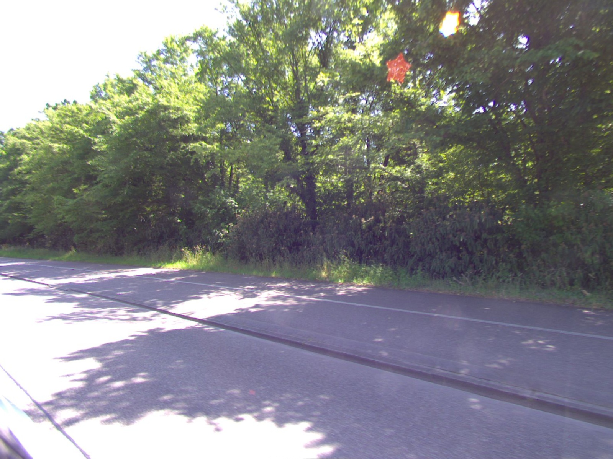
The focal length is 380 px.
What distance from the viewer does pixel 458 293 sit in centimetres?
838

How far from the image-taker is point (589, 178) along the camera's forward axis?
10.6 metres

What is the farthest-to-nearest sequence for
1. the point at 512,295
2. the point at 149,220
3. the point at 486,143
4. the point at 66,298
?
1. the point at 149,220
2. the point at 66,298
3. the point at 486,143
4. the point at 512,295

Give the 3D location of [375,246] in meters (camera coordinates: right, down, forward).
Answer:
(2.39, 0.56, 13.20)

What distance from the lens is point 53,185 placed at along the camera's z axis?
106ft

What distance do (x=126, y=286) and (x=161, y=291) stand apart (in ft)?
7.68

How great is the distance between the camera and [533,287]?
8.52 m

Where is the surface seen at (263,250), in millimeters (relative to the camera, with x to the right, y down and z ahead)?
(-1642, 788, 14918)

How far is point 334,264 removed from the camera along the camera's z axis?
11922 mm

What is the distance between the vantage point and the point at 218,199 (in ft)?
63.8

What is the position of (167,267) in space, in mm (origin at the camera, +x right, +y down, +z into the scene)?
(-6188, 1679, 17314)

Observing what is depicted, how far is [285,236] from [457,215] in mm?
7239

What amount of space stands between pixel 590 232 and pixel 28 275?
21.5 meters

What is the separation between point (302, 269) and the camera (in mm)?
13321

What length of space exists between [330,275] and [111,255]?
70.9 ft

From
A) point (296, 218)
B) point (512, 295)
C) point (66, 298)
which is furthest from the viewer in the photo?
point (296, 218)

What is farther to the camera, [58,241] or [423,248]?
[58,241]

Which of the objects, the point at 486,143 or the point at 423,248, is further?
the point at 423,248

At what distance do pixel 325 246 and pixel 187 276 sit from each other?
5.23 m

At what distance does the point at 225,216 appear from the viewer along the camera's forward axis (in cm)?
2143

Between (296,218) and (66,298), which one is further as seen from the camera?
(296,218)

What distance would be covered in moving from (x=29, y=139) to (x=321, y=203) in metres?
41.4

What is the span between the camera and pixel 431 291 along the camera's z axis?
29.2 ft
